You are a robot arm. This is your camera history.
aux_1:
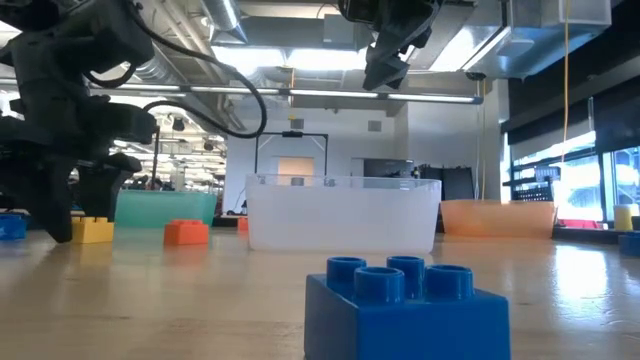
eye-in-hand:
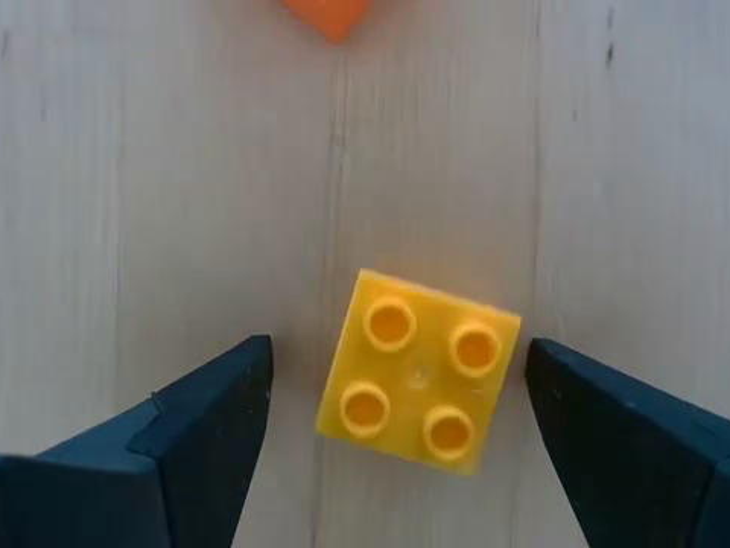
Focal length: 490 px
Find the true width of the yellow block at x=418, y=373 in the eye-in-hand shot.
Just about 3.1cm.
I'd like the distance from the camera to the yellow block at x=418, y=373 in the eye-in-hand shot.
I'd estimate 9.0cm.
